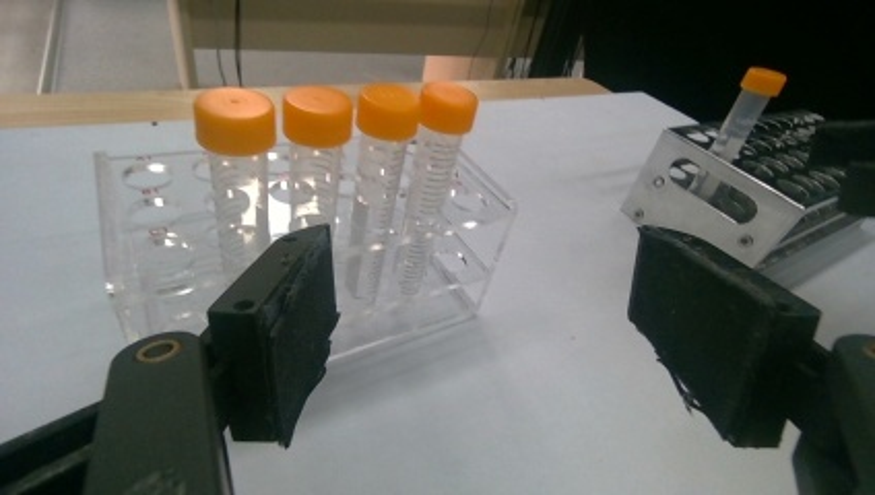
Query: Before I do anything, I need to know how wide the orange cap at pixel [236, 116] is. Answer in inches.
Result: 0.8 inches
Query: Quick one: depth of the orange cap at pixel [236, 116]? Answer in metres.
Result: 0.116 metres
